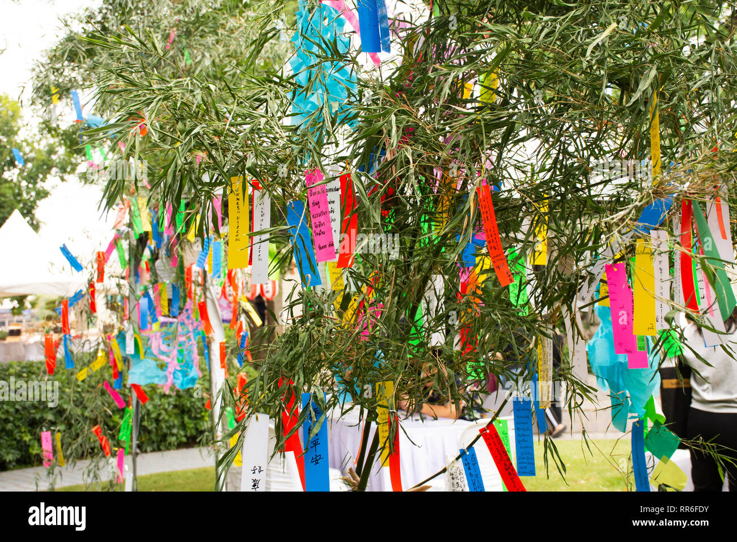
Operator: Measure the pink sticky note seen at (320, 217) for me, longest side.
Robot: My estimate is 0.17 m.
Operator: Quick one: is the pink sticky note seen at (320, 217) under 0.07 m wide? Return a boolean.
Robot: true
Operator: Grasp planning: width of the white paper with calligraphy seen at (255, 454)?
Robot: I'd put it at 0.05 m.
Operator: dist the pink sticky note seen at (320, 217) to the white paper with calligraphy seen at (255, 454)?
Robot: Around 0.45 m, point to point.
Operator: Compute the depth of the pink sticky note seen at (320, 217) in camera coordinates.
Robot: Close to 1.34 m.
